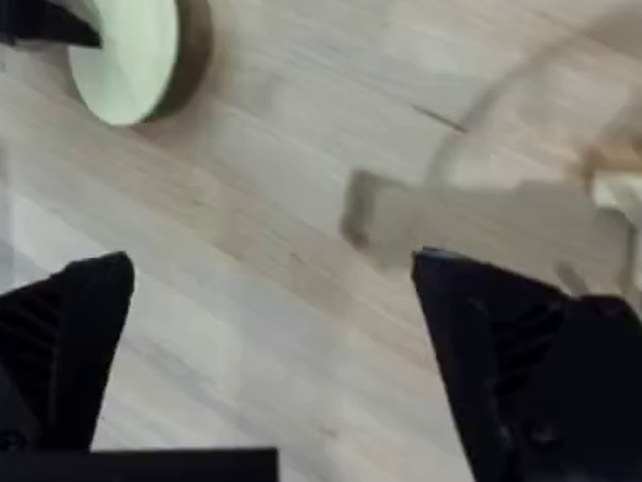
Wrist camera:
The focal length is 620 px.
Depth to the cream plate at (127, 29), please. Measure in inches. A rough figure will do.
15 inches

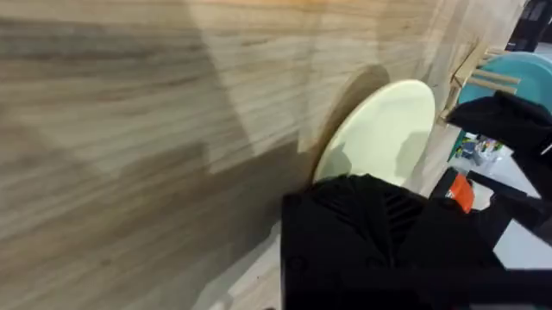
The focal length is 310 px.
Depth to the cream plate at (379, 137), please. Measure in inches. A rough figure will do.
8 inches

